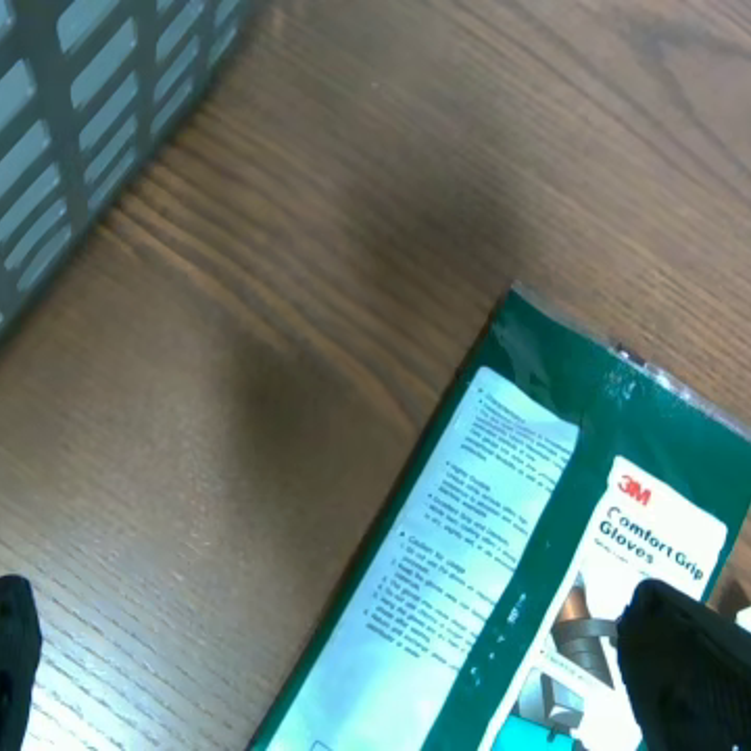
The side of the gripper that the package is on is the right.
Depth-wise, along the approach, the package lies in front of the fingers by 16.0 cm.
